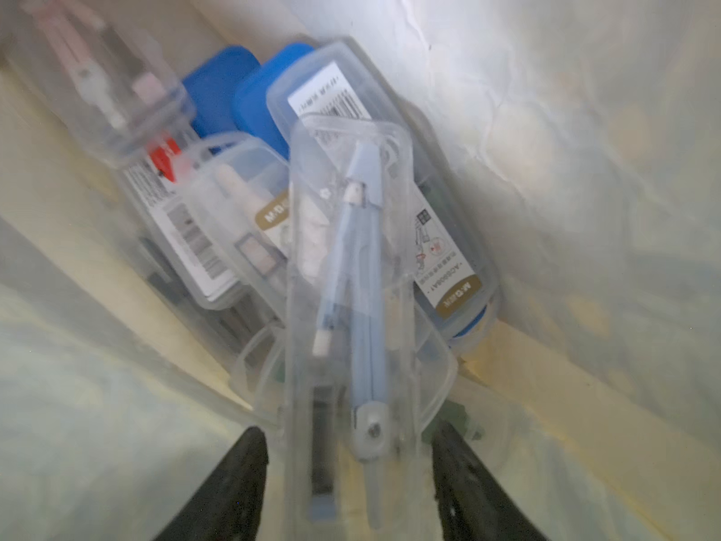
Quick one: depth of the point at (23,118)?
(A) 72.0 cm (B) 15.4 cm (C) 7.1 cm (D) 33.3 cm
(B) 15.4 cm
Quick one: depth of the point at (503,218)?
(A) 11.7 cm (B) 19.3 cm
(A) 11.7 cm
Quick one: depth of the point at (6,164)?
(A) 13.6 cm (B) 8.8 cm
(A) 13.6 cm
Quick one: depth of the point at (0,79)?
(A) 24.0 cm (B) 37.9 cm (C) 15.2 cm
(C) 15.2 cm
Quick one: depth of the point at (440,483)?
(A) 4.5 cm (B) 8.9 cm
(B) 8.9 cm
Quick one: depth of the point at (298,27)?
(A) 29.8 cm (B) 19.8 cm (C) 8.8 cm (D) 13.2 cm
(D) 13.2 cm
